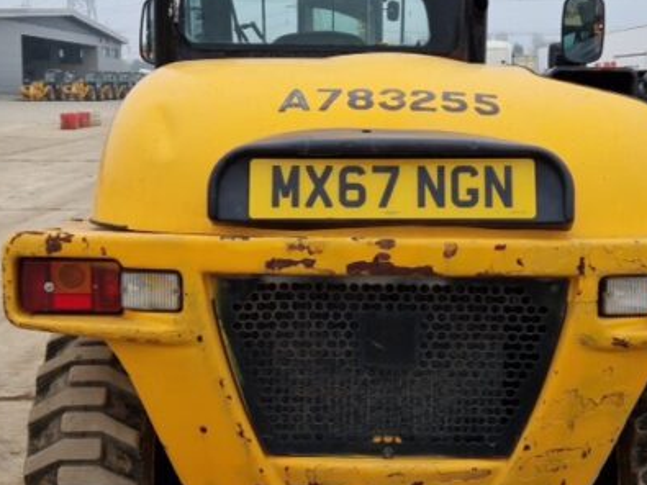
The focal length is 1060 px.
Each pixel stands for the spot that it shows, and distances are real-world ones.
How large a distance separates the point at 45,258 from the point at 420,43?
6.37ft

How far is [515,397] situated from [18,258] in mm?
1260

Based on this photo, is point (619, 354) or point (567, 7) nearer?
point (619, 354)

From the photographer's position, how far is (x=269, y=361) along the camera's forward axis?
8.75 feet

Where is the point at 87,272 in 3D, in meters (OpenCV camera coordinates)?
(-0.56, 0.07, 2.58)

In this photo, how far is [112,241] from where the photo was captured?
252 centimetres

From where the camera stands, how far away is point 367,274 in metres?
2.48

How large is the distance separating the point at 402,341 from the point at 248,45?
1.70 meters

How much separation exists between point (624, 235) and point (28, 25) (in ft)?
228

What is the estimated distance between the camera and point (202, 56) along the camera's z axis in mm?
3929

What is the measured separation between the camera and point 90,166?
63.5ft

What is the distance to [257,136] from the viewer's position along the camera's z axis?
8.64ft

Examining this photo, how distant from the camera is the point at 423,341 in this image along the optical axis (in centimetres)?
265

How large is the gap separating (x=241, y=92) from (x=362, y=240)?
0.62m

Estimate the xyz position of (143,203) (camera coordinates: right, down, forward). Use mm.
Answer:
(-445, -96, 2658)

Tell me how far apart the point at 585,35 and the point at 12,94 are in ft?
217

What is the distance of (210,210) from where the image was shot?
2.54 meters

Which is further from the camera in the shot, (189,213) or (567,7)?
(567,7)

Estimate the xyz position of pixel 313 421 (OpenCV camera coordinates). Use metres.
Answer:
(-0.02, 0.45, 2.69)

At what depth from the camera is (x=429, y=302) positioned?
261 centimetres
